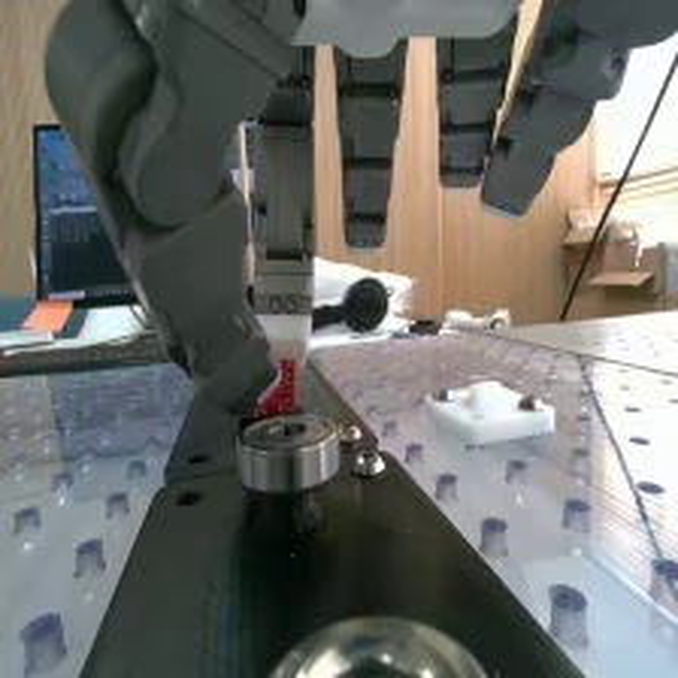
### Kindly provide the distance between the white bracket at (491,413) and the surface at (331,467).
The distance is about 3.5 in.

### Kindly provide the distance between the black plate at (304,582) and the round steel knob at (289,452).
The distance is about 0.8 in.

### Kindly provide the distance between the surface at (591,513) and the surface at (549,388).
The distance is about 4.6 in.

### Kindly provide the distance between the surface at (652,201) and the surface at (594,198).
The distance is about 16.6 in.

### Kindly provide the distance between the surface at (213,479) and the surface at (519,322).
The distance is about 126.8 in.

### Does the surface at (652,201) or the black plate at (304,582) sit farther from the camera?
The surface at (652,201) is the farther one.

